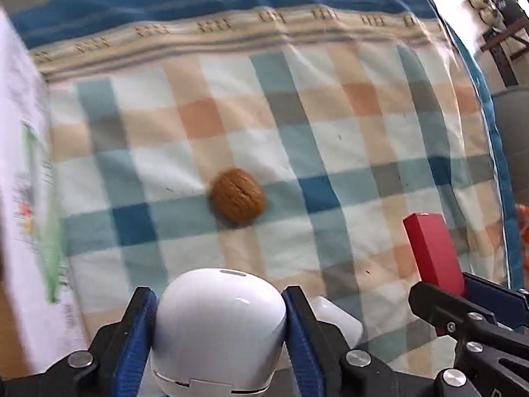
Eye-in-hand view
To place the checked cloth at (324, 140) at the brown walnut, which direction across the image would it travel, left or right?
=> Left.
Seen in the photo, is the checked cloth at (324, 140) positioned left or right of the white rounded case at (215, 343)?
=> Right.
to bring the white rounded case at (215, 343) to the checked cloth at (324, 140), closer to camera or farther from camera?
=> Farther.
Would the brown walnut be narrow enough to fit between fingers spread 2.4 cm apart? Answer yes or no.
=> No.
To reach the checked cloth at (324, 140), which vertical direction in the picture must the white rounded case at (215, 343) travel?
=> Up.
